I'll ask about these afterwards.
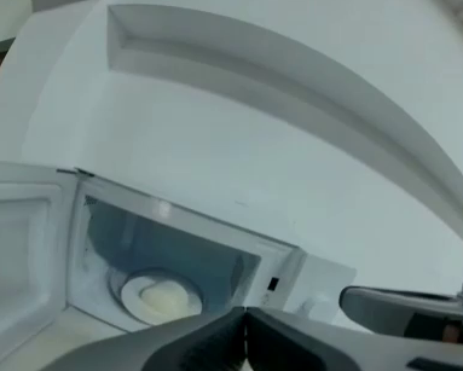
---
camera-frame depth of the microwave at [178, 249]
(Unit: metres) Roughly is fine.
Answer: 0.47 m
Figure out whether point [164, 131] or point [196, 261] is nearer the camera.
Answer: Point [196, 261]
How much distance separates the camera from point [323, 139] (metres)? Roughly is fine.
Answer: 0.55 m
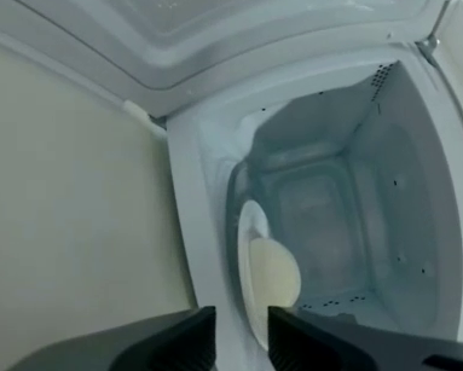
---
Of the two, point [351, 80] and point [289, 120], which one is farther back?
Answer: Point [289, 120]
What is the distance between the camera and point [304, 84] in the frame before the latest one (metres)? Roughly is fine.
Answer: 0.55 m
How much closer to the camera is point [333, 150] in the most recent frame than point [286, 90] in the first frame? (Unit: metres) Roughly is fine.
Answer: 0.26 m
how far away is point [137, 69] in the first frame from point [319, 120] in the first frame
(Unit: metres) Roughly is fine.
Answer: 0.62 m
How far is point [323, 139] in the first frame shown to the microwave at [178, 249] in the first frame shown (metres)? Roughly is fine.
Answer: 0.56 m
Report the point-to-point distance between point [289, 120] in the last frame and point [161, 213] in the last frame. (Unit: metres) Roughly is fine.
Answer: 0.18 m
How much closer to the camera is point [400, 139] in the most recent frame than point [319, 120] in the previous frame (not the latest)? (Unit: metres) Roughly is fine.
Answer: 0.42 m
